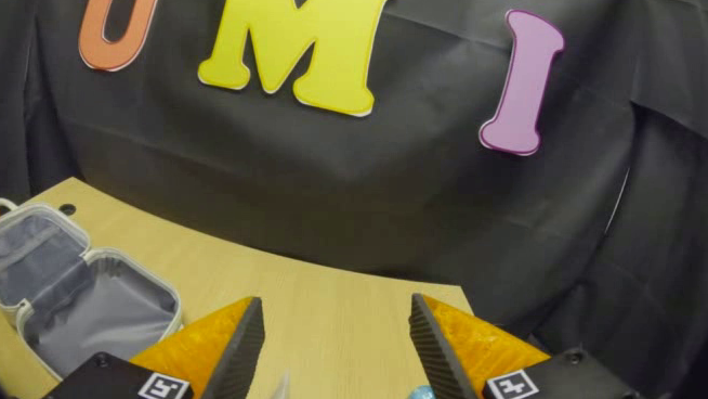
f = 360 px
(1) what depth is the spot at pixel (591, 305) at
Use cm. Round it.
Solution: Depth: 86 cm.
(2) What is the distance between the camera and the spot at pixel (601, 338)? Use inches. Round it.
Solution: Around 31 in.
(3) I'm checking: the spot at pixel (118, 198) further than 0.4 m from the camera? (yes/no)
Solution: yes
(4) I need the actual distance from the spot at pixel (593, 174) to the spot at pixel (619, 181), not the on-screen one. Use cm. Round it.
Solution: Close to 13 cm.
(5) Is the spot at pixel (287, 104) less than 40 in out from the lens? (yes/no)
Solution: yes
